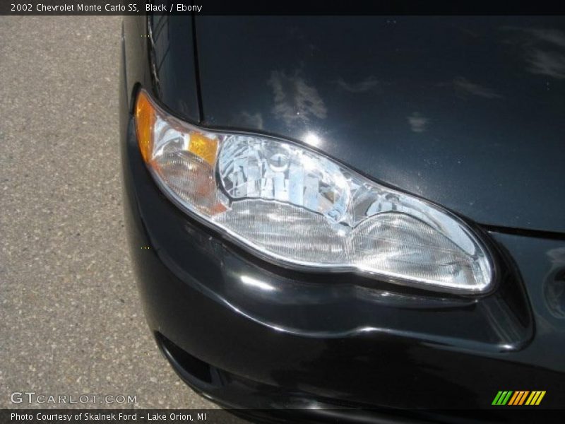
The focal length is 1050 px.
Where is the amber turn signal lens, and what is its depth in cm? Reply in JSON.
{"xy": [145, 125], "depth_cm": 154.2}
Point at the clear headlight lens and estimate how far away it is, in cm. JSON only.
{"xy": [307, 206], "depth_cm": 142.9}
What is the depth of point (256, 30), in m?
1.515
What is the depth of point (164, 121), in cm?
149.9
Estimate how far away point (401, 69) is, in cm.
147.5
